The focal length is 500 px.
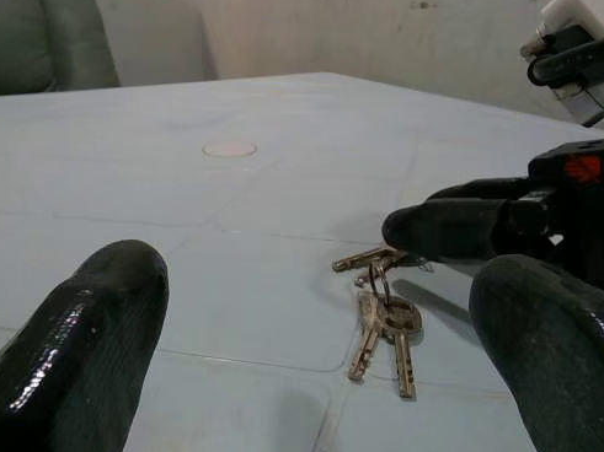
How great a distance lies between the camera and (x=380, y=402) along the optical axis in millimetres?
174

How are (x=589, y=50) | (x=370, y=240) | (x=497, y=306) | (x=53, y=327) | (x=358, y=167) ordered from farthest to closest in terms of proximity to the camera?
(x=358, y=167) > (x=370, y=240) > (x=589, y=50) > (x=497, y=306) > (x=53, y=327)

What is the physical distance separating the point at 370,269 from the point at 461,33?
32.22 inches

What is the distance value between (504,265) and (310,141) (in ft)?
1.336

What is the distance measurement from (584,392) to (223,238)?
0.231 metres

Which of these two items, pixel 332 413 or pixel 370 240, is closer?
pixel 332 413

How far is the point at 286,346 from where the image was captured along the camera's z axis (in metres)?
0.199

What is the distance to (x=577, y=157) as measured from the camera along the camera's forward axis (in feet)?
0.590

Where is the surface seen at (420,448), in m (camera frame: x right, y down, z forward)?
(0.037, 0.070, 0.157)

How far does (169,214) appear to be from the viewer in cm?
31.5

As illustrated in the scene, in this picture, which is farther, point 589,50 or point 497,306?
point 589,50

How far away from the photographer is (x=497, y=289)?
0.093 meters

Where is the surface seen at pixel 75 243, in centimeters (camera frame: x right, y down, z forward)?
(-12.6, 1.0, 27.5)

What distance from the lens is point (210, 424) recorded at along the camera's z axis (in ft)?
0.532

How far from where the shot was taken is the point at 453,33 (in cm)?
94.2

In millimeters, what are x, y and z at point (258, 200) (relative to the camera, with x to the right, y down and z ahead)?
(-29, -17, 341)

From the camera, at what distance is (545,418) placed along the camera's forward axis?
3.08 inches

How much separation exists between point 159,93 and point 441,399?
0.666 m

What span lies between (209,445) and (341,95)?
0.655m

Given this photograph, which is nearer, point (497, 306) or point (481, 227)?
point (497, 306)

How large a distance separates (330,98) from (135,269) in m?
0.658

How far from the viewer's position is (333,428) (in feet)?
0.535

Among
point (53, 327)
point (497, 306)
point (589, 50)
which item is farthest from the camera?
point (589, 50)
